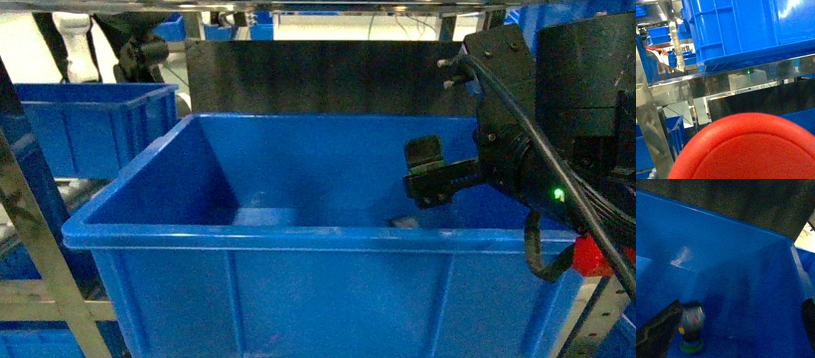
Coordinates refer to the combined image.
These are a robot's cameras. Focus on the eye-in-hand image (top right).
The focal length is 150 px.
Tell me the distance between the camera and the red button located at (760, 151). Give it in inches.
Answer: 3.0
Tell me the distance between the camera and the surface at (811, 31). Give it in inches.
Answer: 11.8
Tell me the distance between the camera and the surface at (797, 41). Give it in inches.
Answer: 11.5
Tell me the distance between the camera and the surface at (760, 130). Give it in inches.
Answer: 3.7
Tell me the distance between the camera and the surface at (644, 169). Give it in inches.
Answer: 28.4
Tell me the distance between the camera and the surface at (750, 95). Give it in inches.
Answer: 24.1
From the camera, how far is the surface at (717, 110) in inches?
Answer: 23.6
How far back from the lens is the surface at (762, 52) in inches?
Answer: 11.0
